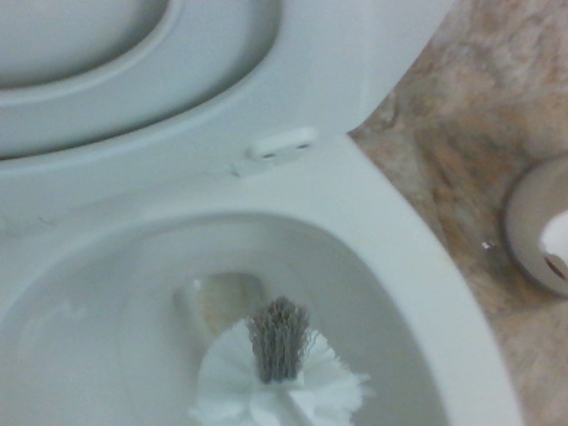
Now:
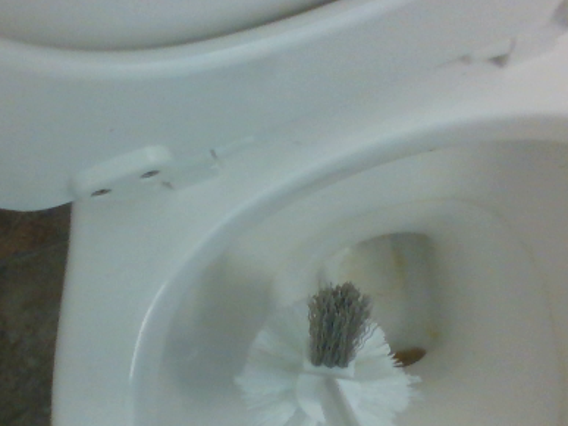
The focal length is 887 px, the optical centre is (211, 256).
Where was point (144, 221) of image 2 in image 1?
out of view
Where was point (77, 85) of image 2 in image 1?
out of view
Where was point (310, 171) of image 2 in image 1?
[114, 233]
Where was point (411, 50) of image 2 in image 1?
[157, 169]
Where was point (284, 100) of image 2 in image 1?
[77, 193]
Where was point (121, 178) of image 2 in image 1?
out of view
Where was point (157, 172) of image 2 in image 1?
out of view
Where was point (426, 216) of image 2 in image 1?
[243, 261]
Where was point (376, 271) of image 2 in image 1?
[221, 297]
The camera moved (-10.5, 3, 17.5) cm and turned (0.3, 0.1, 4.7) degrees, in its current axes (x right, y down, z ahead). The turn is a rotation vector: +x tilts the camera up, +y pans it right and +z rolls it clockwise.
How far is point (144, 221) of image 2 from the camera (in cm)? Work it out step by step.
Same point in image 1: out of view, so can't triangulate
Depth by eye ≈ 37.5 cm
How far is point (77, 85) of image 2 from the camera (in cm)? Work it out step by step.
Same point in image 1: out of view, so can't triangulate
Depth by eye ≈ 27.2 cm
